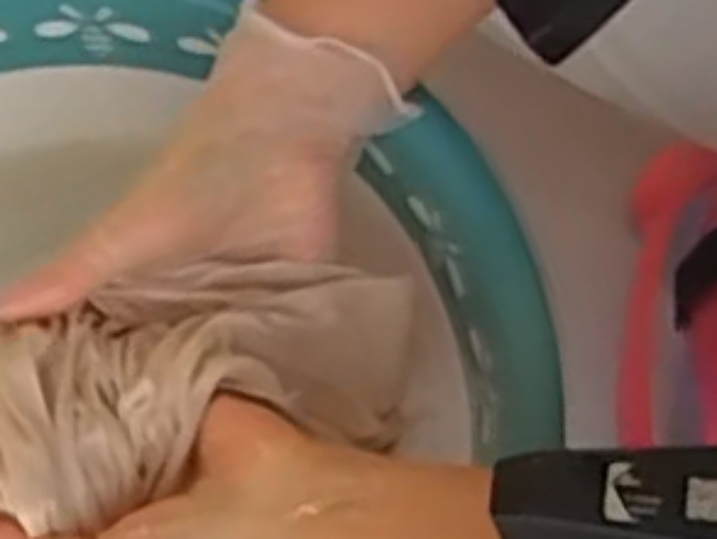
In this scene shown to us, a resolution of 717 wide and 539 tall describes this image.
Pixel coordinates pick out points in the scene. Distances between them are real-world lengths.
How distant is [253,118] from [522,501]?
181 mm

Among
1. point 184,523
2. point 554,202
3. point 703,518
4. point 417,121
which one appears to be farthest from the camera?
point 554,202

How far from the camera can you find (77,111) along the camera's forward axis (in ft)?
2.01

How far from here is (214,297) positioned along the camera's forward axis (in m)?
0.49

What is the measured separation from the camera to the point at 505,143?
0.91 metres

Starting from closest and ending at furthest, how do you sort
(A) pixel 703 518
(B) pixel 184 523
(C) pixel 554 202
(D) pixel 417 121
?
1. (A) pixel 703 518
2. (B) pixel 184 523
3. (D) pixel 417 121
4. (C) pixel 554 202

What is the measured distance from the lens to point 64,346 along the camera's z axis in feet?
1.52

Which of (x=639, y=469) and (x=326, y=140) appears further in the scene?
(x=326, y=140)

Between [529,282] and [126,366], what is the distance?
0.14 m

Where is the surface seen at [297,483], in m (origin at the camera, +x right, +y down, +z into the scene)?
(-0.019, 0.067, 0.431)

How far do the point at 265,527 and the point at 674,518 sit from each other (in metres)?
0.14

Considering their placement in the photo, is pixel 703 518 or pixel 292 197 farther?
pixel 292 197

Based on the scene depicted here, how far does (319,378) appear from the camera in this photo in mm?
504

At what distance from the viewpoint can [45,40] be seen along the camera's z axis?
56.0cm

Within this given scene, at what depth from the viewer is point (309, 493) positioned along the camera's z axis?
0.43 meters

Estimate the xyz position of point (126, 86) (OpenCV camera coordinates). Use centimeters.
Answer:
(-10.2, -8.0, 61.5)

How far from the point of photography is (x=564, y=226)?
90.9cm

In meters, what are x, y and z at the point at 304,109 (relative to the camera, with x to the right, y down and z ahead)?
(-0.018, -0.055, 0.477)

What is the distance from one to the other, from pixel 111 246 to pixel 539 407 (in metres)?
0.15

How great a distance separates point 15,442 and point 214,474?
0.06 meters

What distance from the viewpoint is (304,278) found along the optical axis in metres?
0.51

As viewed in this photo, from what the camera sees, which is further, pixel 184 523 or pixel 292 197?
pixel 292 197

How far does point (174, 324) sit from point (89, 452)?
0.06 m
